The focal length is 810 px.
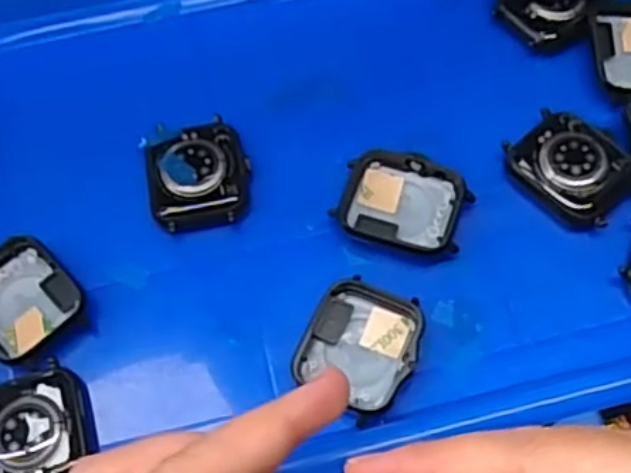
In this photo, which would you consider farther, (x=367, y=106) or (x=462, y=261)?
(x=367, y=106)

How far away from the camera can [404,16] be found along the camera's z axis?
0.352 m

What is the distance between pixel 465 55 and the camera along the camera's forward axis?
34.0 cm

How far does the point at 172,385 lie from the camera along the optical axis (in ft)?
0.911

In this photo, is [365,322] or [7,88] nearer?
[365,322]

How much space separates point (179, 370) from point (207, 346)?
0.013 metres

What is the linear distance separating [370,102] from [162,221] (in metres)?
0.097

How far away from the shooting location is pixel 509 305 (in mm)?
287

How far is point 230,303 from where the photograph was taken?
0.964 feet

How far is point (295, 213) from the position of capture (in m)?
0.309

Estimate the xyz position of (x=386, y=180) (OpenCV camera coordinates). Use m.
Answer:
(0.027, -0.021, 0.308)

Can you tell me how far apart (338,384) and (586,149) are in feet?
0.492

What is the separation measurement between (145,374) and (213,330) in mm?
28

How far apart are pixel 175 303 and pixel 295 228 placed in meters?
0.053

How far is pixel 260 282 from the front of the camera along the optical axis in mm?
298

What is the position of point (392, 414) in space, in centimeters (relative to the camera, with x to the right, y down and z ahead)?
(2.5, 5.9, 26.7)

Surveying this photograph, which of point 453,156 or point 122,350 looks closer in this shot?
point 122,350

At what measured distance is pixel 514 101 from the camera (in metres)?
0.327

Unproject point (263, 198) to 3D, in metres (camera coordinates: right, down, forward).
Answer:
(-0.020, -0.014, 0.312)

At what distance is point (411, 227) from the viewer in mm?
297
